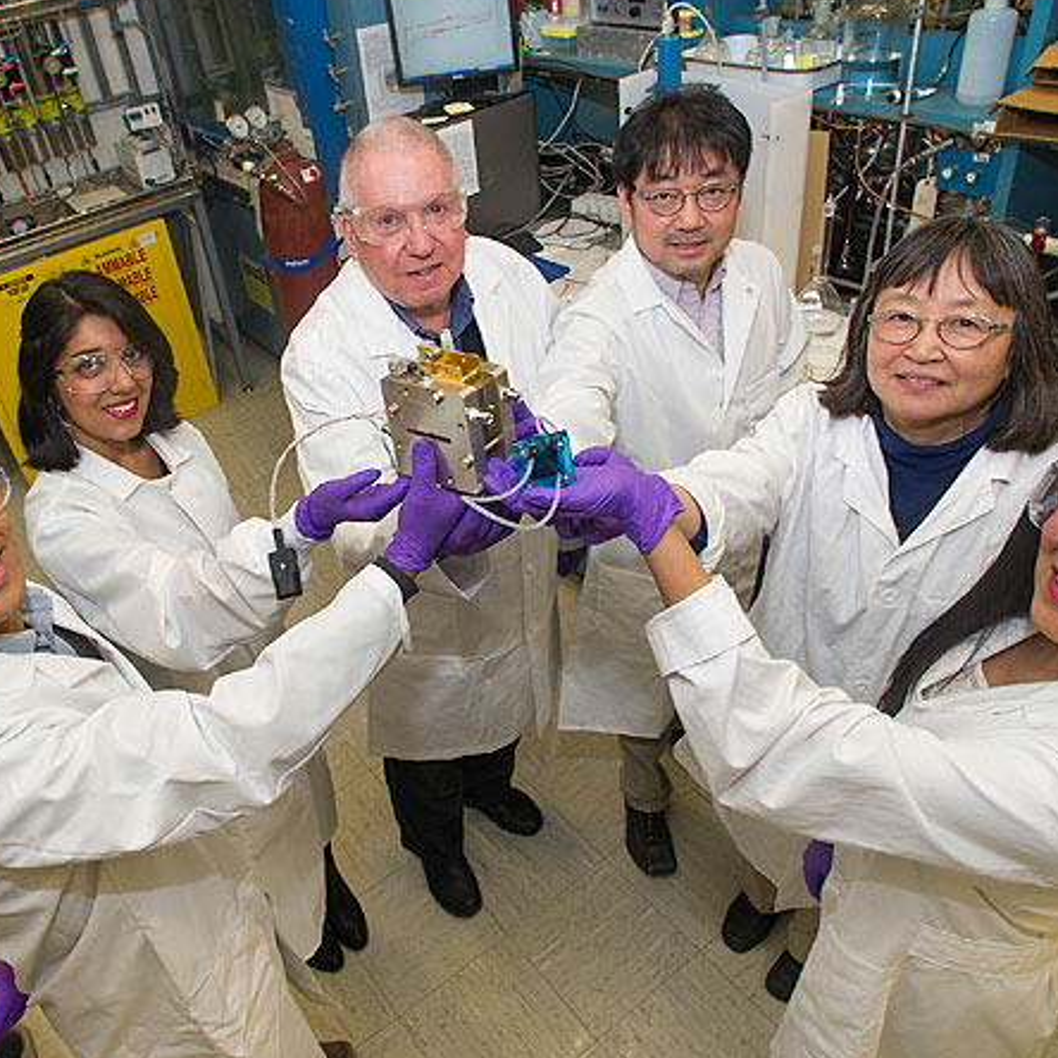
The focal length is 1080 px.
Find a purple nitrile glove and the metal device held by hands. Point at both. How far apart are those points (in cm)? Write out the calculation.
Purple nitrile glove: pixel (611, 496), depth ≈ 89.0 cm
Metal device held by hands: pixel (451, 411), depth ≈ 81.4 cm
Offset in the image plane ≈ 14.1 cm
Depth offset = 89.0 − 81.4 = 7.6 cm
Total distance = √(offset in the image plane² + depth offset²) = √(14.1² + 7.6²) = 16.0 cm
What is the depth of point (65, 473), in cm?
108.3
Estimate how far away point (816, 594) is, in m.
1.089
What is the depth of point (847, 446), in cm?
103.1
